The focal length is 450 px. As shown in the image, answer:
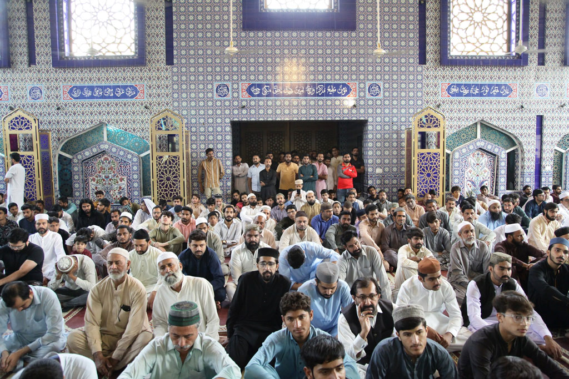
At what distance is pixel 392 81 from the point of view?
8.59m

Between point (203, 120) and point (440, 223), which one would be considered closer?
point (440, 223)

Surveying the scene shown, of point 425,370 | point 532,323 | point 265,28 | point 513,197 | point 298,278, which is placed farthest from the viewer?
point 265,28

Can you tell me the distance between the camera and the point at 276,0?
8.60 m

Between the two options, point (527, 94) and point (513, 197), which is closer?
point (513, 197)

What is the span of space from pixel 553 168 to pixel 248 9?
6.77 metres

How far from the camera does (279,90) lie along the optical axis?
8.56 meters

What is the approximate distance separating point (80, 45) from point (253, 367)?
8.26 m

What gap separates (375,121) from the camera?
8648 millimetres

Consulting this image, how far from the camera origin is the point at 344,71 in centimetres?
855

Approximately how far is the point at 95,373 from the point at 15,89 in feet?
26.8

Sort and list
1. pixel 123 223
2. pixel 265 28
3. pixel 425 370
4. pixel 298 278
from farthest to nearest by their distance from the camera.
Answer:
pixel 265 28, pixel 123 223, pixel 298 278, pixel 425 370

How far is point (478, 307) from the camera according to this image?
3227 mm

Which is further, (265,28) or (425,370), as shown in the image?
(265,28)

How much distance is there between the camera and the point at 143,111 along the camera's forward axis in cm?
863

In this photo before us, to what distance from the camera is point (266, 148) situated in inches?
400

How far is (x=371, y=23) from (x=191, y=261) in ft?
21.0

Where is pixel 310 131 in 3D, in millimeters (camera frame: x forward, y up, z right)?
(10180, 1302, 582)

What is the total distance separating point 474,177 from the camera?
351 inches

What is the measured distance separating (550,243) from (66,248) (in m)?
5.14

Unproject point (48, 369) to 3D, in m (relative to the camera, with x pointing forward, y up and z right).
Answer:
(1.87, -0.74, -0.98)

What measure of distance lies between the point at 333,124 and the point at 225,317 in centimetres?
699

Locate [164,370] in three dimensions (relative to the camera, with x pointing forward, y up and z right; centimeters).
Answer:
(239, -96, -64)
